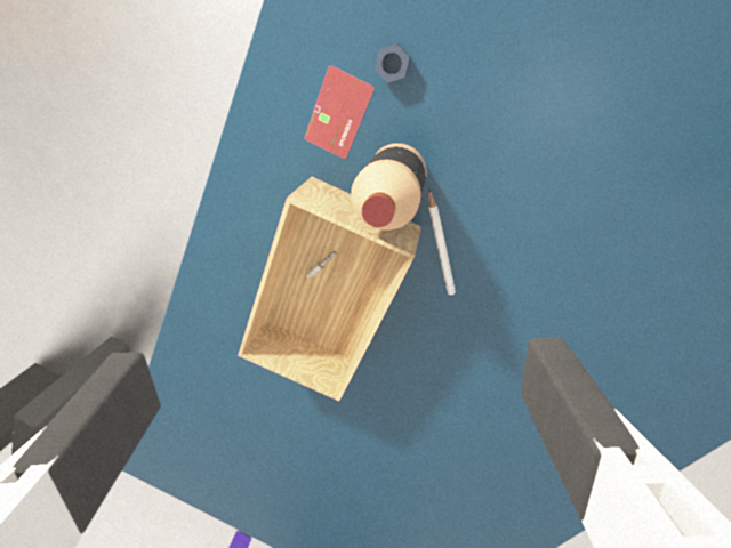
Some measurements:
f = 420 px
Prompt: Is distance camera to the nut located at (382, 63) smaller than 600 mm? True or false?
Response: True.

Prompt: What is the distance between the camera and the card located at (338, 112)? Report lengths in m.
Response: 0.480 m.

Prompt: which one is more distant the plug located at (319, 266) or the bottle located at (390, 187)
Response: The plug.

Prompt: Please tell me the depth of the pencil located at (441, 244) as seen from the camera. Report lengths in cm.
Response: 52.0 cm.

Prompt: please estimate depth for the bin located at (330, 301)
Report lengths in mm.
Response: 600 mm.

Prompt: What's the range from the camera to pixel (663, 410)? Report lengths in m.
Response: 0.577 m.

